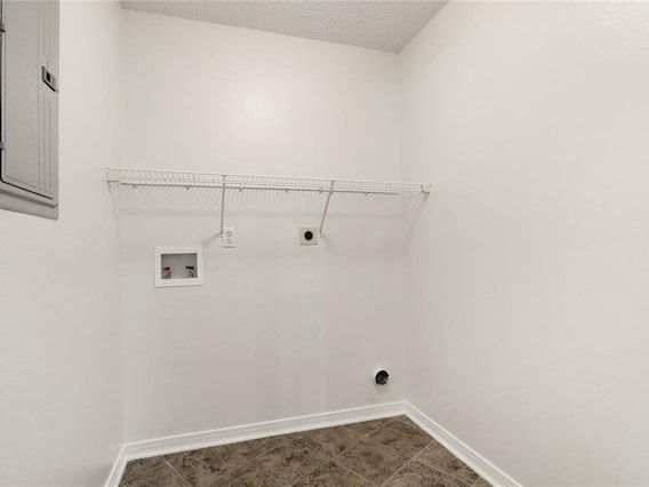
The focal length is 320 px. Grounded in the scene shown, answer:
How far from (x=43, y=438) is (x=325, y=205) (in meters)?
1.70

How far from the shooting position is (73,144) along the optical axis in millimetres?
1120

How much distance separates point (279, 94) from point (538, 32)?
4.49 feet

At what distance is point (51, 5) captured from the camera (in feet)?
2.97

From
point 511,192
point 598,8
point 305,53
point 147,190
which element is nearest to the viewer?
point 598,8

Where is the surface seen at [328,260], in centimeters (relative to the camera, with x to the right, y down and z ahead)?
(2, 11, 214)

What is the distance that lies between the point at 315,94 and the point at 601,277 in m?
1.80

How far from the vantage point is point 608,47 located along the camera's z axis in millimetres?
1158

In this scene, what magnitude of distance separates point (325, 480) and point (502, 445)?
2.87 ft

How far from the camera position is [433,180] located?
2.04 m

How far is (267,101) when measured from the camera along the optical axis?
2030 mm

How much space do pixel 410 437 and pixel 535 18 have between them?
2239 mm

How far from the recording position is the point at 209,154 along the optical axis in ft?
6.27

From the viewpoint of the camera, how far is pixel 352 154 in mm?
2220

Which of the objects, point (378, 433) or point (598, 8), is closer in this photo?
point (598, 8)

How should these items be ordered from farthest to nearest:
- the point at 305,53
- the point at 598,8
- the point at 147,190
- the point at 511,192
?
the point at 305,53 → the point at 147,190 → the point at 511,192 → the point at 598,8

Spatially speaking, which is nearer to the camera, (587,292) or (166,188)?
(587,292)

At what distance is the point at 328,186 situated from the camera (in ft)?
6.74

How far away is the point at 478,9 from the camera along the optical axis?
1689 millimetres

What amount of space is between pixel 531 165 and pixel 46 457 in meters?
2.00

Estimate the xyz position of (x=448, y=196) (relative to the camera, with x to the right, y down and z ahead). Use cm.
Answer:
(72, -28, 192)

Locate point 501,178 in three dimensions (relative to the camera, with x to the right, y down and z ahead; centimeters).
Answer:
(84, -31, 157)
